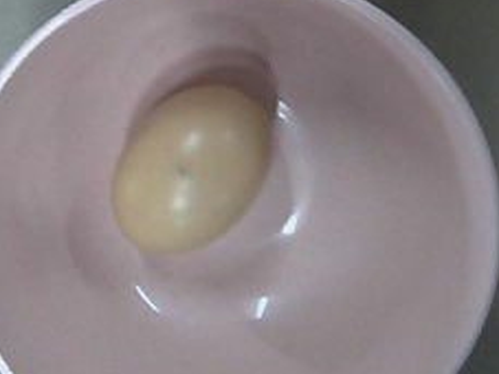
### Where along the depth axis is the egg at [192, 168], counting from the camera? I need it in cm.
The egg at [192, 168] lies at roughly 31.0 centimetres from the camera.

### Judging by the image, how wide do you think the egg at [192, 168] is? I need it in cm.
Edge to edge, the egg at [192, 168] spans 4.2 centimetres.

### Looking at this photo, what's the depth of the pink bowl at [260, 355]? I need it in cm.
The pink bowl at [260, 355] sits 32.6 centimetres from the camera.

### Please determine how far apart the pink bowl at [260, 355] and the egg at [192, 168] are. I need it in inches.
As the crow flies, the pink bowl at [260, 355] to the egg at [192, 168] is 2.6 inches.

